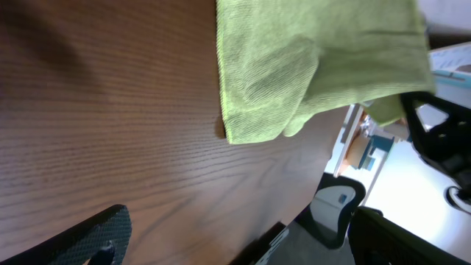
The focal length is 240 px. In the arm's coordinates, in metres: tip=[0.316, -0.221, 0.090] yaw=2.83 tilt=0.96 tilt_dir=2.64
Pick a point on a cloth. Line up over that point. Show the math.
Cloth: pixel (318, 55)
Spot straight below the gripper: (100, 131)
Gap right in the image ≈ 0.260 m
Gap up in the image ≈ -0.011 m (measured in the arm's xy plane; from this camera angle, the point appears above the landing spot)
Image right, in the arm's axes = (cos(yaw), sin(yaw)) = (cos(2.83), sin(2.83)) = (-0.952, 0.307)
Image up, in the arm's axes = (-sin(yaw), cos(yaw)) = (-0.307, -0.952)
Move = gap right × image right + gap up × image up = 0.260 × (-0.952, 0.307) + (-0.011) × (-0.307, -0.952) = (-0.244, 0.090) m
Goal = tip + move = (0.316, -0.221) + (-0.244, 0.090) = (0.072, -0.131) m
Distance to move = √((-0.244)² + 0.090²) = 0.260 m
Lined up to begin with (within 0.02 m)? 0.260 ≥ 0.02, so no
